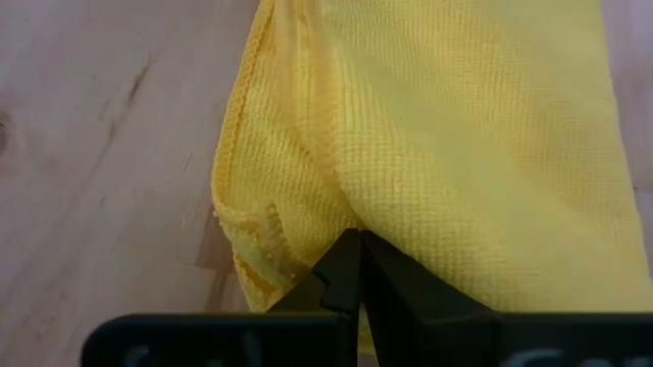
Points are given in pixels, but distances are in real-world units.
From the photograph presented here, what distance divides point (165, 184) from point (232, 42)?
0.169 feet

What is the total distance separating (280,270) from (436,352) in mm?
58

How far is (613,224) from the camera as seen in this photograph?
128 mm

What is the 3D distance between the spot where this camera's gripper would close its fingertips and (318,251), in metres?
0.016

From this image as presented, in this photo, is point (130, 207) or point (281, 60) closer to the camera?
point (130, 207)

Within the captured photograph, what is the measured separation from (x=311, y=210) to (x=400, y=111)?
45 millimetres

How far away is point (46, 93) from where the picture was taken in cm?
8.9

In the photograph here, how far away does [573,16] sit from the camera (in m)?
0.151

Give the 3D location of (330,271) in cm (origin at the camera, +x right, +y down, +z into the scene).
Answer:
(0.0, 1.9, 7.4)

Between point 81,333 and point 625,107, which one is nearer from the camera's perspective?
point 81,333

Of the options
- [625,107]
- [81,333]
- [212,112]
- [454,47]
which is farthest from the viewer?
[625,107]

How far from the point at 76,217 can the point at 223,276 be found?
41 mm

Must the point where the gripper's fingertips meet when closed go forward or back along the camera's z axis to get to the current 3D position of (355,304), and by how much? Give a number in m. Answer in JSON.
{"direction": "back", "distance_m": 0.047}

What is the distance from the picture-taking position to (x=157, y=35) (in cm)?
10.2

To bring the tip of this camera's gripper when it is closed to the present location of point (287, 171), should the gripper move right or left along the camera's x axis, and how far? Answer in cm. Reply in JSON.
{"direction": "left", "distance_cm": 2.3}

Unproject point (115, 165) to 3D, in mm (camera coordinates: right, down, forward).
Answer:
(-59, -6, 90)

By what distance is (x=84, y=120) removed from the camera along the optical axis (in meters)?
0.090

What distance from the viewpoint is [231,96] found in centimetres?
10.5

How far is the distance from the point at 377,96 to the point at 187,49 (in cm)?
6.2

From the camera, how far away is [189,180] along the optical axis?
0.095 meters

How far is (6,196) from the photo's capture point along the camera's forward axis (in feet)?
0.268

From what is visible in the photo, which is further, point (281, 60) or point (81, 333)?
point (281, 60)

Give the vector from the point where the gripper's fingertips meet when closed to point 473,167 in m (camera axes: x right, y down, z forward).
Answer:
(0.042, -0.026, 0.008)

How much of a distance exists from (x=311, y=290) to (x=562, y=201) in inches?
4.48

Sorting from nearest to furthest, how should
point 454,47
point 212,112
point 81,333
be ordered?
point 81,333 → point 212,112 → point 454,47

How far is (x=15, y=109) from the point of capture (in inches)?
3.39

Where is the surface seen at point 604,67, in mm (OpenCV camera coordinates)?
(124, -53, 147)
